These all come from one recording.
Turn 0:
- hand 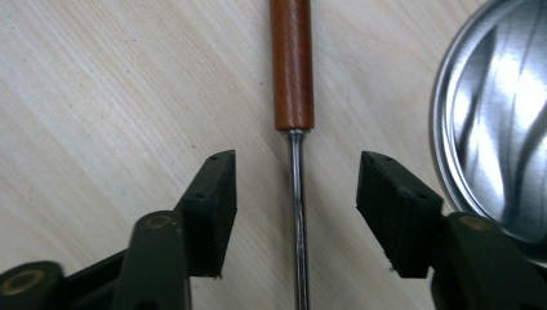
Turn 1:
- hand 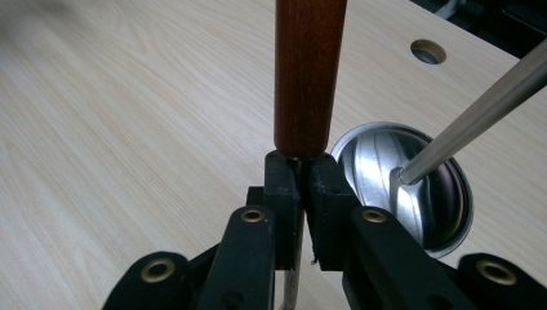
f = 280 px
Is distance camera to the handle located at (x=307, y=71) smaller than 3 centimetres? No.
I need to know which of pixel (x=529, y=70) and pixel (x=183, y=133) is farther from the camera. Pixel (x=183, y=133).
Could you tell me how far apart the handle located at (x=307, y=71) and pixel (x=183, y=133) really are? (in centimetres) 24.2 centimetres.
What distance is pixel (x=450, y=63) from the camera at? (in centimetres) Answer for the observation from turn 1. 37.4 centimetres.
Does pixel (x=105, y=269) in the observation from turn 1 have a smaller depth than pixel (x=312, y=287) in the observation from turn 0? No.
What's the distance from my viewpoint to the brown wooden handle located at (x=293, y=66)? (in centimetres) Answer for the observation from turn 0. 11.6 centimetres.
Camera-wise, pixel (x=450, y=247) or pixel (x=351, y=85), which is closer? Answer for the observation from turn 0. Pixel (x=450, y=247).
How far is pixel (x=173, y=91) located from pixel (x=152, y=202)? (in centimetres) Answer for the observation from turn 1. 13.4 centimetres.
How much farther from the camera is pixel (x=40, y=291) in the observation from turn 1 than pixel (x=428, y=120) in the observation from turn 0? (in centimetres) 7.9 centimetres.
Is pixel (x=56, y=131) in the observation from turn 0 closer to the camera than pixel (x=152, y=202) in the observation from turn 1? Yes.
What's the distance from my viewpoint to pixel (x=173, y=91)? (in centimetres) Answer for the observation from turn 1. 32.2 centimetres.
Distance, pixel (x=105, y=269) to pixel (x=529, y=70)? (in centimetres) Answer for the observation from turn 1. 31.4 centimetres.
